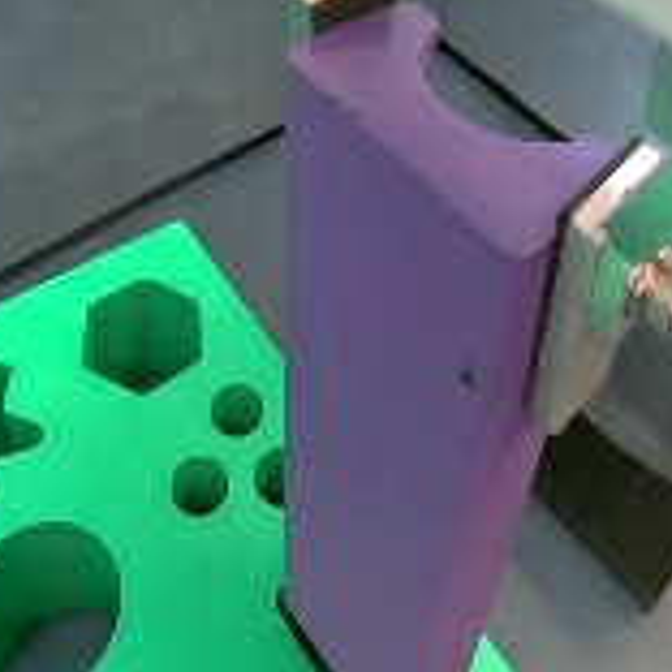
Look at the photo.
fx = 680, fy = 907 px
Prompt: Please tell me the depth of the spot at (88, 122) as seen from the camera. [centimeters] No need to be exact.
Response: 41

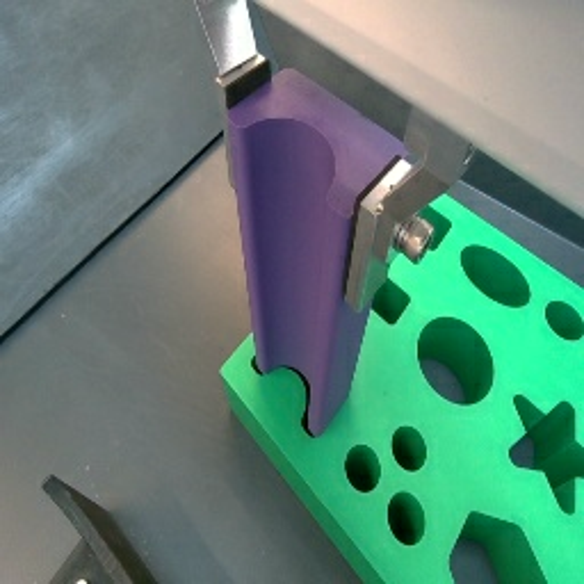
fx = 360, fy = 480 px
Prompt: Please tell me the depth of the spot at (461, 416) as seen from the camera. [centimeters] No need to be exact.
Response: 23

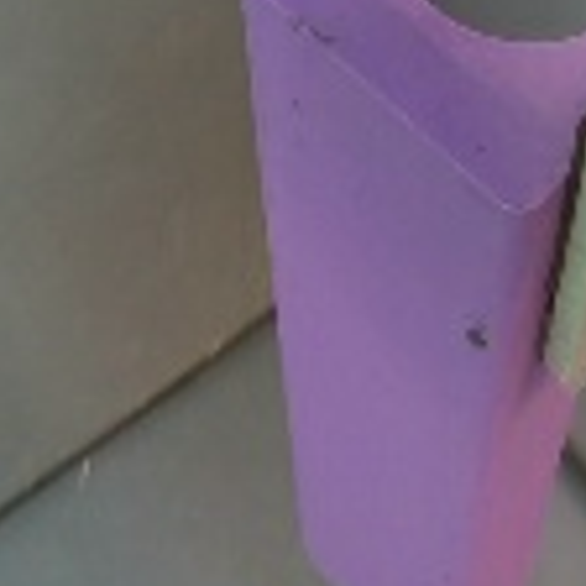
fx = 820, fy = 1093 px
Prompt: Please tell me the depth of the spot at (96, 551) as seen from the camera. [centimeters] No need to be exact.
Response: 35

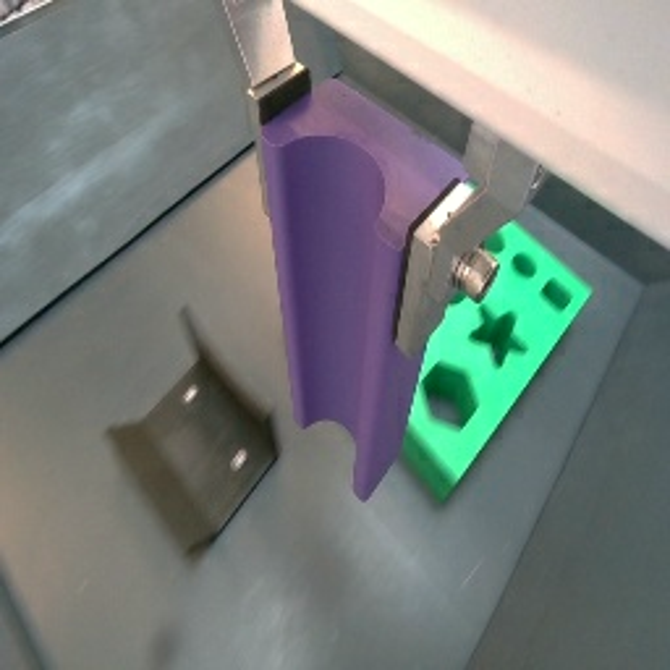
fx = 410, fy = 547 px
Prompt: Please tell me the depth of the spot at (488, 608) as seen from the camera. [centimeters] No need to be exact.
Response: 34

